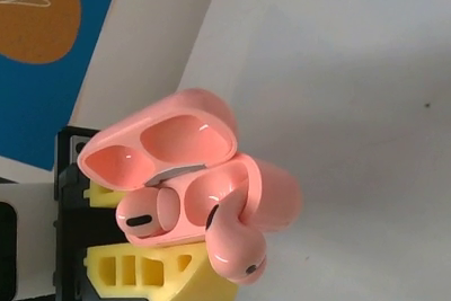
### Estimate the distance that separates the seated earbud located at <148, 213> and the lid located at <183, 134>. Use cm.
Best guess: 2.9 cm.

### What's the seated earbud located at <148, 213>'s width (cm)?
Probably around 1.9 cm.

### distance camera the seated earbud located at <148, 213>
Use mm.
135 mm or so.

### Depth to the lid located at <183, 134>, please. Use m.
About 0.119 m from the camera.

